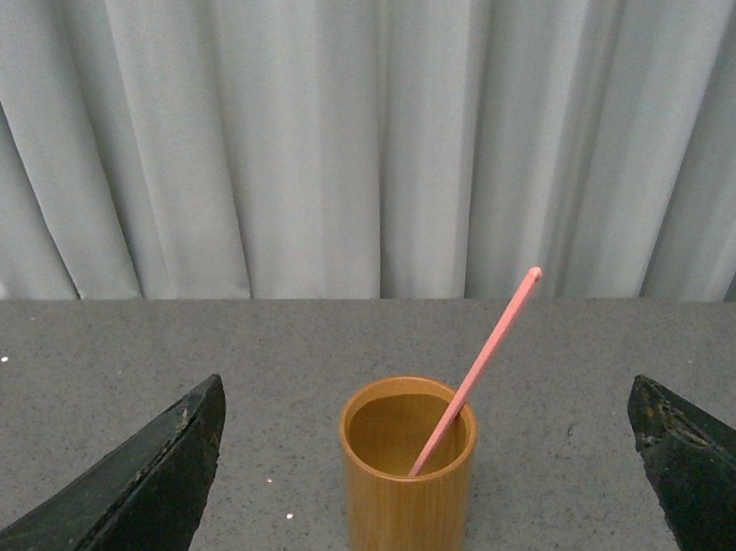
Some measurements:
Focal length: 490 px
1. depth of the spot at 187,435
From where the picture was taken, the spot at 187,435 is about 3.2 in away.
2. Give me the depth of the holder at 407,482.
The camera's distance to the holder at 407,482 comes out to 10.3 in.
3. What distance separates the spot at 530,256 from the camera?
The depth of the spot at 530,256 is 25.2 in.
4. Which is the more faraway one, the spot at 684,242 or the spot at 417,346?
Comparing the spot at 417,346 and the spot at 684,242, the more distant object is the spot at 684,242.
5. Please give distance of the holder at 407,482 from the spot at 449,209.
Between the holder at 407,482 and the spot at 449,209, the distance is 15.0 in.
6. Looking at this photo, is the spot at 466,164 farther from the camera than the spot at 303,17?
Yep
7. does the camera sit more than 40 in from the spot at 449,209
Nope
